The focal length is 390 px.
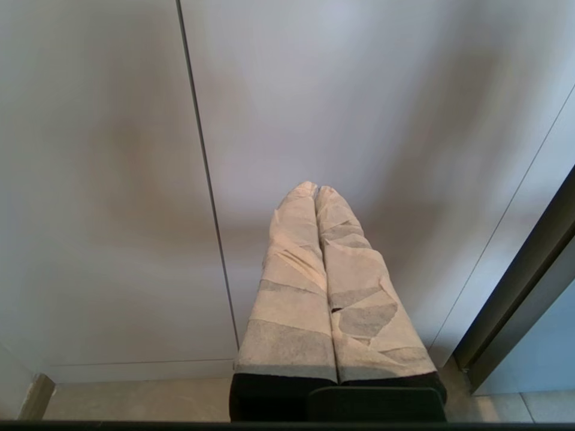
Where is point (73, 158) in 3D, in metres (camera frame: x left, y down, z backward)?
(0.272, -0.073, -0.487)

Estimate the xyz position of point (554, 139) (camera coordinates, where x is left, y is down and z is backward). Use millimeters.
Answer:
(-360, -103, -530)

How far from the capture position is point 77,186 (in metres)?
0.518

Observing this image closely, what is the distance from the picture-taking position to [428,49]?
43.1cm

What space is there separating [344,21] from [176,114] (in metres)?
0.212

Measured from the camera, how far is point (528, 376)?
0.903 meters

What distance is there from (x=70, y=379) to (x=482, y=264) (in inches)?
38.70

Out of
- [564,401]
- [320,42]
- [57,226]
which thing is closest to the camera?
[320,42]

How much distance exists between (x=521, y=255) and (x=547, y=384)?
1.484ft

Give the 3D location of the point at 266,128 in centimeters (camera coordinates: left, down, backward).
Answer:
(2.6, -10.8, -48.3)

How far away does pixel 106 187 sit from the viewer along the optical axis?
0.525 m

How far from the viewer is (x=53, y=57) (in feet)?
1.306

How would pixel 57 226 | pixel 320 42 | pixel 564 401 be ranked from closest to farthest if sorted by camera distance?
pixel 320 42 < pixel 57 226 < pixel 564 401

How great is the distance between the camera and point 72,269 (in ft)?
2.105

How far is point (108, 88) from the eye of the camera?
0.427 m

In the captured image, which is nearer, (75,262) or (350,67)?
(350,67)

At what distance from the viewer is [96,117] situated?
1.478ft

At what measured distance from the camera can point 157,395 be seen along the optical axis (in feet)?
3.165

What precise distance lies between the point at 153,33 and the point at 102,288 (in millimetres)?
475

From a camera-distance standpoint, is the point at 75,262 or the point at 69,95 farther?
the point at 75,262

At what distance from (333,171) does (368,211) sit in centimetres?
9.9

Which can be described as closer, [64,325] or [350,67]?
[350,67]

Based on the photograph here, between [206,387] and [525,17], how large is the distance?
967 millimetres
